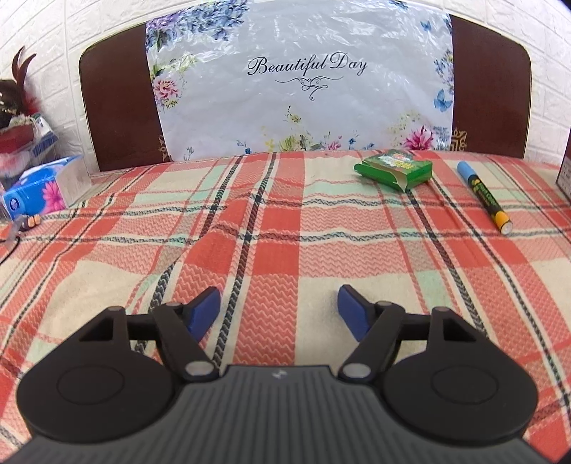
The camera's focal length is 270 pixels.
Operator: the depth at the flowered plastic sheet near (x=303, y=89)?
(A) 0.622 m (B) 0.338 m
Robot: B
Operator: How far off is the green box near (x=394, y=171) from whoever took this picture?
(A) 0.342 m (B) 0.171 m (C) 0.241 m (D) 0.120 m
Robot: C
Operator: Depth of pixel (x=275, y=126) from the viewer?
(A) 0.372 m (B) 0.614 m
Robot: A
